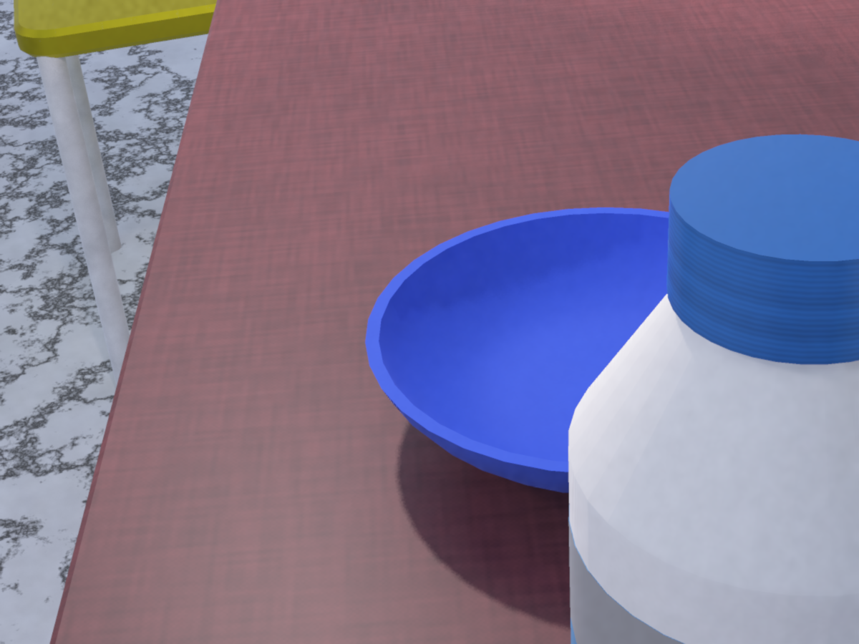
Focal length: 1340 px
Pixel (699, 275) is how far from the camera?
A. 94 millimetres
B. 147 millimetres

B

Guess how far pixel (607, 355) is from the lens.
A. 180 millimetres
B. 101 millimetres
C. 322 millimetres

C

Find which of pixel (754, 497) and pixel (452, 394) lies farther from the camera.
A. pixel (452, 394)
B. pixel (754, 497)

A

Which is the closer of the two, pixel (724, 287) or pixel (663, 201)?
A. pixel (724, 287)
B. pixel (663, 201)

A

